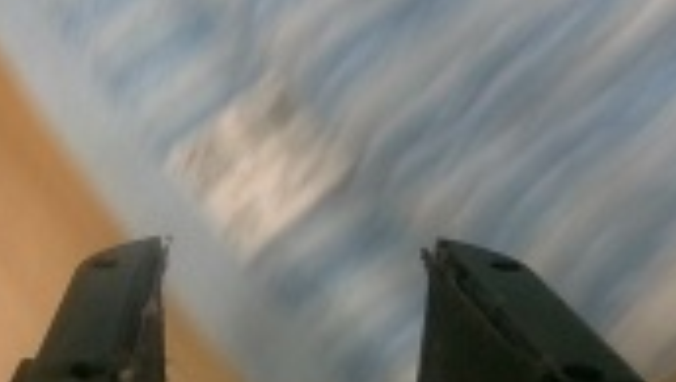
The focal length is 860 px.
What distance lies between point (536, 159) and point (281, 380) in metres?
0.061

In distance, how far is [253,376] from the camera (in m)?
0.149

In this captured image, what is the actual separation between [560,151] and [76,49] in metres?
0.096

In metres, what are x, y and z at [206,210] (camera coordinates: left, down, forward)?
(0.025, 0.004, 0.161)

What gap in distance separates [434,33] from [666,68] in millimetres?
42

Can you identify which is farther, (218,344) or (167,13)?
(167,13)

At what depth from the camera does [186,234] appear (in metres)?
0.159

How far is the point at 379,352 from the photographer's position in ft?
0.492

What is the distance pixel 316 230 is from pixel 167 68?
0.046 m

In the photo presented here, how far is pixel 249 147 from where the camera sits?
0.541 feet

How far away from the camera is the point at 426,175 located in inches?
6.37

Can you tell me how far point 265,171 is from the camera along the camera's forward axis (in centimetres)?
16.3

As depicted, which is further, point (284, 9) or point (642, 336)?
point (284, 9)

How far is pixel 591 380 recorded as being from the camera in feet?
0.252

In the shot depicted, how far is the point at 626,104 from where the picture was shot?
167 millimetres

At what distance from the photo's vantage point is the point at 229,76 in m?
0.170

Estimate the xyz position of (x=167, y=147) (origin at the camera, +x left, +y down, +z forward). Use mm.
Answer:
(33, -8, 165)

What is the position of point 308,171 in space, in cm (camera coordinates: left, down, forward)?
(0.6, -0.4, 16.3)

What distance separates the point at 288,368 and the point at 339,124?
0.047 metres
